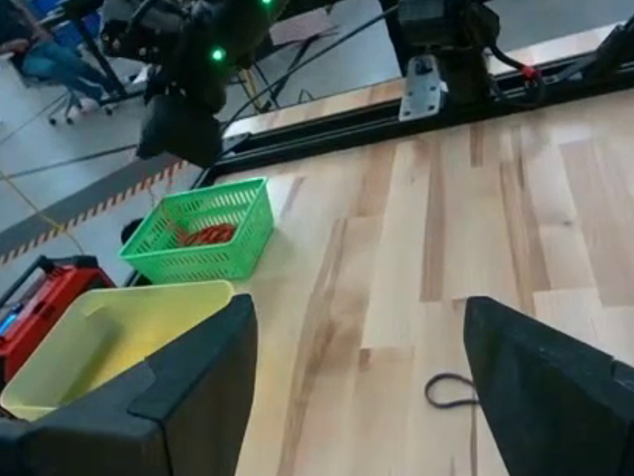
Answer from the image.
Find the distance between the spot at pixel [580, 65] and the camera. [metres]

0.541

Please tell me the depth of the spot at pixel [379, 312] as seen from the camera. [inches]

16.5

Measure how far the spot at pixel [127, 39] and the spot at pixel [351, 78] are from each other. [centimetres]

281.0

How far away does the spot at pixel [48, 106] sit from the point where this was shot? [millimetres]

5363

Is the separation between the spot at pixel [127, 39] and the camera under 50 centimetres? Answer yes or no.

Yes

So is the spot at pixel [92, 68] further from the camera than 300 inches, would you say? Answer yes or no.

No

